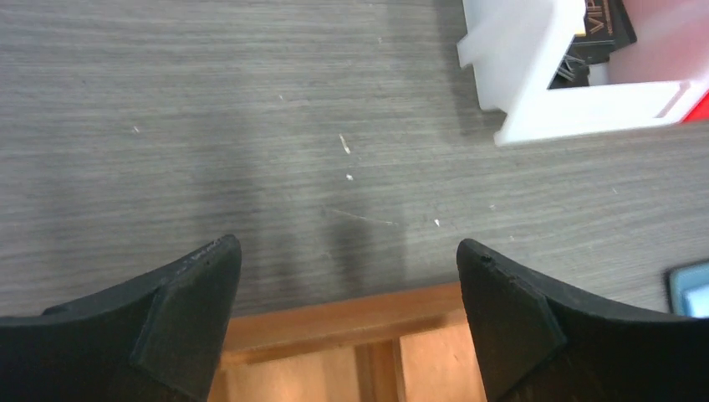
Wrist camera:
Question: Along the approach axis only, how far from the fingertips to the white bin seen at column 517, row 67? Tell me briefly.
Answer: Roughly 2.9 in.

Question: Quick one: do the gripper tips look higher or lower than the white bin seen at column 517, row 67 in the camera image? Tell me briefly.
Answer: In the camera image, the gripper tips appear lower than the white bin seen at column 517, row 67.

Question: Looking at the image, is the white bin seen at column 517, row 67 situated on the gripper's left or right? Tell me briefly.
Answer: Right, I think.

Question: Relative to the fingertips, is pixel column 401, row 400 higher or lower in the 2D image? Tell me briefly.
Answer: Pixel column 401, row 400 is lower in the 2D image.

